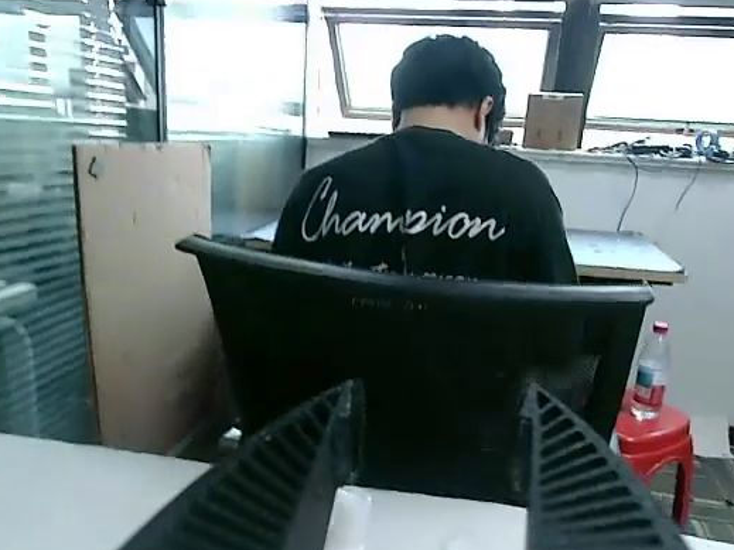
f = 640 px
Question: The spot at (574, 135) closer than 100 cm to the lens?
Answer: Nope.

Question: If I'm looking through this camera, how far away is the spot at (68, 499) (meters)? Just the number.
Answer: 0.491

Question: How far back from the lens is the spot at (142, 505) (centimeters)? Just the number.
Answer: 48.8

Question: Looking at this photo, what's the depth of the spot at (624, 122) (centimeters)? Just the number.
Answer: 204.2

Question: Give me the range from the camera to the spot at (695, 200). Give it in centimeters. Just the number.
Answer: 187.4

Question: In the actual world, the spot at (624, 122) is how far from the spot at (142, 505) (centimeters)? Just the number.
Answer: 196.5

